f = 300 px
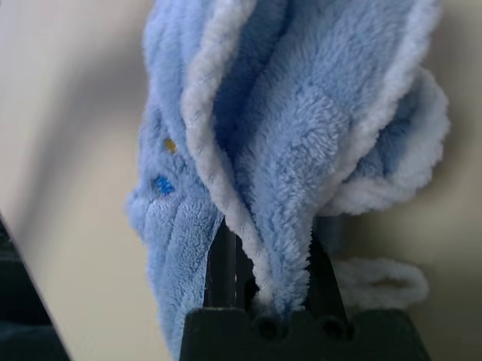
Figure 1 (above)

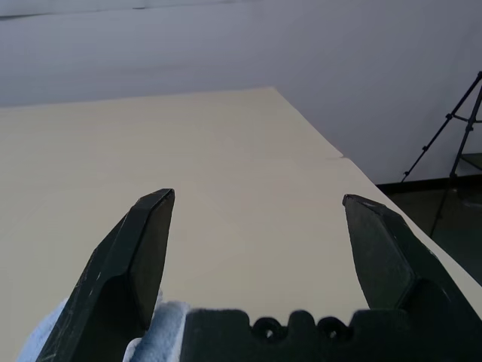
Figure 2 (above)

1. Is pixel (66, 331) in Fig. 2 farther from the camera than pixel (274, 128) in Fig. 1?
no
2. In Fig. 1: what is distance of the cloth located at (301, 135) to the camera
~8.6 cm
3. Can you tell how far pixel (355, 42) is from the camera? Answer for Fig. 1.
~8.3 cm
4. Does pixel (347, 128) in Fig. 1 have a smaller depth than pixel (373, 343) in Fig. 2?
no
